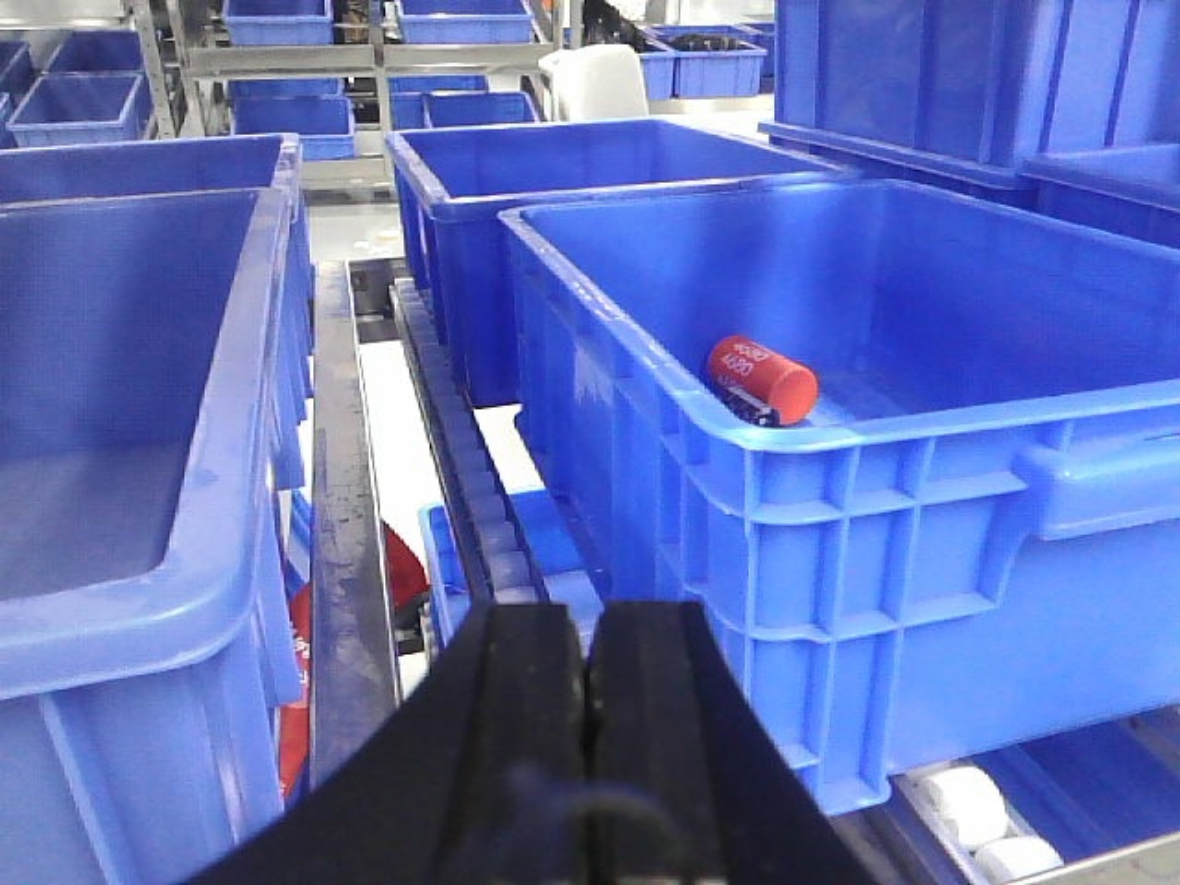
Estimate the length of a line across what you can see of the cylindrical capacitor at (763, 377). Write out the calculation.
Physical size: about 3.5 cm
Endpoints: (753, 395), (777, 353)
Size in the image = sqrt((777 - 753)^2 + (395 - 353)^2) = 48 px
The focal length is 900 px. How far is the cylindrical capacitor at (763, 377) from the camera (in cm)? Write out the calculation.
Distance from the camera = focal length * physical size / size in the image = 900 * 3.5 / 48 = 65.6 cm
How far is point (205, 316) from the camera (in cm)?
60.5
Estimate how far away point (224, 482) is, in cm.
23.5
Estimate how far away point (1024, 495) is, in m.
0.306
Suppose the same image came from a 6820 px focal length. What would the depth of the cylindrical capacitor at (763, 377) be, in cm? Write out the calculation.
Distance from the camera = focal length * physical size / size in the image = 6820 * 3.5 / 48 = 497.3 cm
